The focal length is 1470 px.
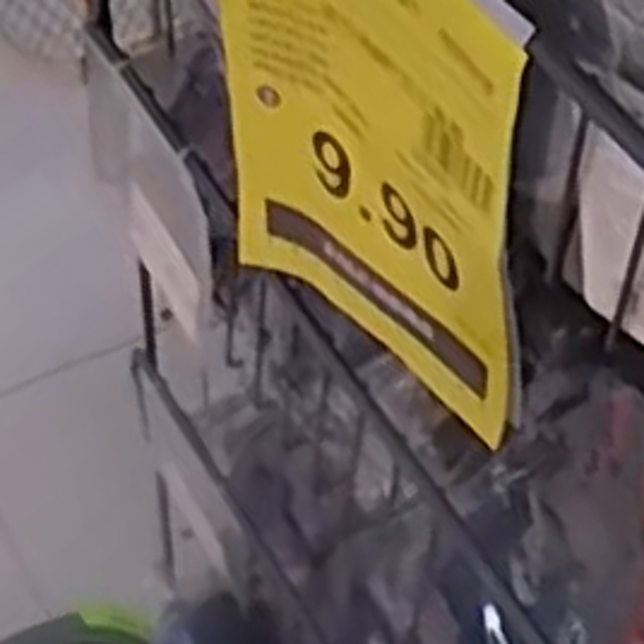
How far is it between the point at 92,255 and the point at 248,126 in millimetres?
1524

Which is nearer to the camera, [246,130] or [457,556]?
[246,130]

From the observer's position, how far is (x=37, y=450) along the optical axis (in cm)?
191.6

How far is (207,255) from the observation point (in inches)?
29.48

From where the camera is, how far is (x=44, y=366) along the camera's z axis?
194.3cm

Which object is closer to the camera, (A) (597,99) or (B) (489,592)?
(A) (597,99)

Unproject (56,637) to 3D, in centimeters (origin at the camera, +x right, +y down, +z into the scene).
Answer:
(-21.6, 25.6, 122.3)

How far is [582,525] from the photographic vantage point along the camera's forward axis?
63.1cm

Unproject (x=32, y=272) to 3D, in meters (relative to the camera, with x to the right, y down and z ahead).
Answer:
(-0.399, -0.069, 2.028)

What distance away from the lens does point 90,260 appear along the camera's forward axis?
2.033 meters

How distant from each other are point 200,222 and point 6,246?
1391 millimetres

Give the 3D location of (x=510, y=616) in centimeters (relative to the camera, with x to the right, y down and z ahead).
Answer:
(8.3, 12.9, 65.6)

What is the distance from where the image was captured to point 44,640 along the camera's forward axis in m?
1.222

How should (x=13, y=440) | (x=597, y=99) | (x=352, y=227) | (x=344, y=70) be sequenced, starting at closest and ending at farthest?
1. (x=597, y=99)
2. (x=344, y=70)
3. (x=352, y=227)
4. (x=13, y=440)

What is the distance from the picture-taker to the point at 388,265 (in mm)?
541

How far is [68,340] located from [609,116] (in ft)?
5.354

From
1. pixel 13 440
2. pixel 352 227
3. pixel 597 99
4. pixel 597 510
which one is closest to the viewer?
pixel 597 99

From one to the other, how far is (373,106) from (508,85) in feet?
0.292

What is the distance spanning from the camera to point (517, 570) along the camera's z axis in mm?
653

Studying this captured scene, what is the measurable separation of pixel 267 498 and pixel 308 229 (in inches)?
16.27

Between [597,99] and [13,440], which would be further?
[13,440]

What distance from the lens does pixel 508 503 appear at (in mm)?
661

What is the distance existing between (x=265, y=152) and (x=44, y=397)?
4.681 ft
